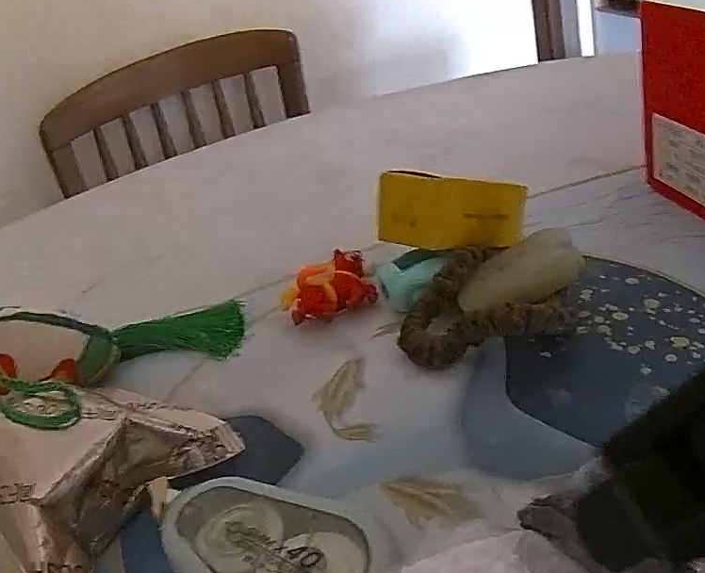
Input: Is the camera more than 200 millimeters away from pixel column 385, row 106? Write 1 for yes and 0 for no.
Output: 1
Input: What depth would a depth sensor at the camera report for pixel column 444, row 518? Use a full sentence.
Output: The camera's distance to pixel column 444, row 518 comes out to 199 millimeters.
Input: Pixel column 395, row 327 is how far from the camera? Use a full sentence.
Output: Pixel column 395, row 327 lies at roughly 296 millimeters from the camera.
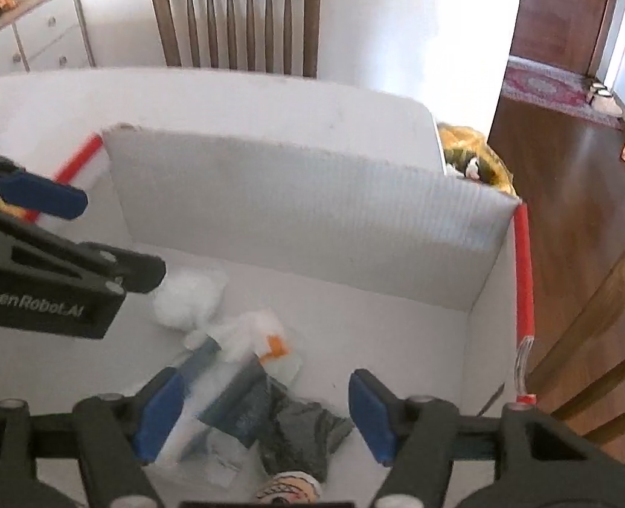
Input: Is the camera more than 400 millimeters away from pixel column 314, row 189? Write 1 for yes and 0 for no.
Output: 0
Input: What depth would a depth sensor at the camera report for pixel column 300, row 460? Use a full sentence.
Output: The camera's distance to pixel column 300, row 460 comes out to 216 millimeters.
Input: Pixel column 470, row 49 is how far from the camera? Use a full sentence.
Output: Pixel column 470, row 49 lies at roughly 1104 millimeters from the camera.
